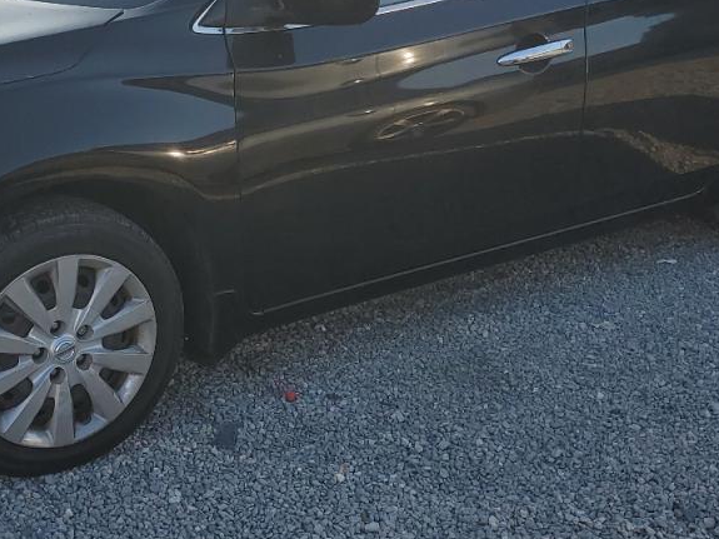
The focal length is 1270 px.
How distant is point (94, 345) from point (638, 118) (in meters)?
2.13

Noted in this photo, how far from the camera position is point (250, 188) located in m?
3.56

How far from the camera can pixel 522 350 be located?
171 inches

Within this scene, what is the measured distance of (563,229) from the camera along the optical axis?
14.6 ft

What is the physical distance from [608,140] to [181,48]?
65.7 inches

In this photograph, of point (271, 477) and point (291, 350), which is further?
point (291, 350)

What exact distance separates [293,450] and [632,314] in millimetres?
1562

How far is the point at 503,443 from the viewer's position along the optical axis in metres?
3.79

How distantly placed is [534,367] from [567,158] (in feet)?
2.31

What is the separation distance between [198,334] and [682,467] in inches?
55.8

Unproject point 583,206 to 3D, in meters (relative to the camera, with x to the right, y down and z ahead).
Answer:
(0.77, -0.22, 4.47)

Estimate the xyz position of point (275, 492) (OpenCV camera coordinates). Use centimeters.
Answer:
(-23, 60, 350)

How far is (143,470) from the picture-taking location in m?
3.55

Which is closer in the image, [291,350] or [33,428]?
[33,428]

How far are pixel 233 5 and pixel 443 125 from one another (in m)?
0.79

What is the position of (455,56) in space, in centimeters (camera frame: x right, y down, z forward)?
(29, -65, 388)

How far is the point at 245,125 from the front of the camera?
350 cm

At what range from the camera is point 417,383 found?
410cm

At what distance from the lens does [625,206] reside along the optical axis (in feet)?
15.2

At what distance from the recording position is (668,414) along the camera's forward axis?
4017 mm
